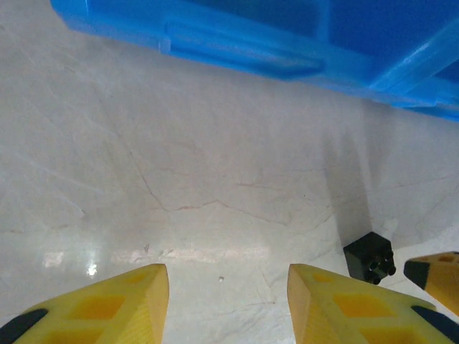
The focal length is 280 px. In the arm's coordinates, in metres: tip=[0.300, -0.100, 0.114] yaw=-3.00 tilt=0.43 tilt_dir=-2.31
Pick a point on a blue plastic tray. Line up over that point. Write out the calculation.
Blue plastic tray: pixel (389, 51)
Spot straight below the gripper: (176, 202)
Offset right in the image ≈ 0.091 m
Offset up in the image ≈ 0.083 m
Image right, in the arm's axes = (cos(yaw), sin(yaw)) = (cos(-3.00), sin(-3.00)) = (-0.990, -0.141)
Image up, in the arm's axes = (-sin(yaw), cos(yaw)) = (0.141, -0.990)
Move = offset right * image right + offset up * image up = 0.091 * (-0.990, -0.141) + 0.083 * (0.141, -0.990) = (-0.078, -0.095) m
Target = tip + move = (0.300, -0.100) + (-0.078, -0.095) = (0.222, -0.195) m
Length of the move = sqrt((-0.078)^2 + (-0.095)^2) = 0.123 m
Lined up to begin with (within 0.02 m)? 0.123 >= 0.02, so no
